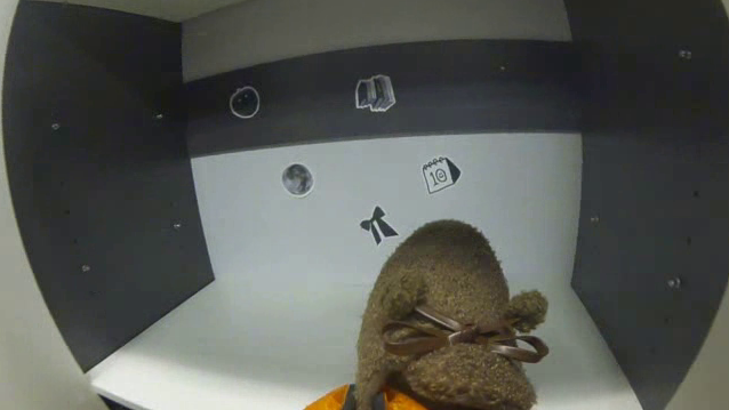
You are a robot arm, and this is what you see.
Prompt: distance camera the surface at column 258, row 101
[A] 43 inches [B] 69 inches [C] 17 inches [D] 27 inches
Response: C

Prompt: Find the distance between the surface at column 213, row 288 and the camera.
[A] 63 inches [B] 35 inches [C] 19 inches [D] 116 inches
Response: C

Prompt: How far back from the lens is the surface at column 213, row 282?
[A] 20 inches [B] 30 inches
Response: A

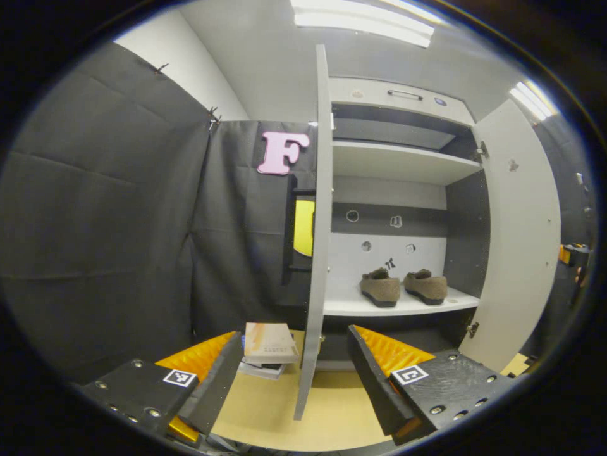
Prompt: distance camera the surface at column 313, row 309
[A] 1 inch [B] 5 inches [C] 3 inches [D] 8 inches
Response: D

Prompt: Find the distance between the surface at column 199, row 211 and the camera.
[A] 22 inches [B] 43 inches
Response: B

Prompt: How far back from the lens is the surface at column 215, row 266?
[A] 9 inches [B] 43 inches [C] 20 inches [D] 91 inches
Response: B

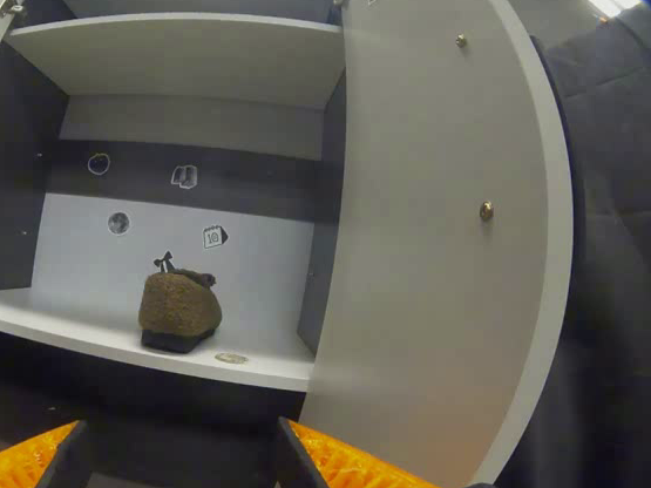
Prompt: distance camera the surface at column 189, row 285
[A] 14 inches [B] 7 inches
Response: A

Prompt: Find the distance between the surface at column 284, row 165 and the camera.
[A] 8 inches [B] 14 inches [C] 26 inches
Response: C

Prompt: How far back from the lens is the surface at column 92, row 275?
[A] 52 inches [B] 34 inches [C] 14 inches [D] 22 inches
Response: D

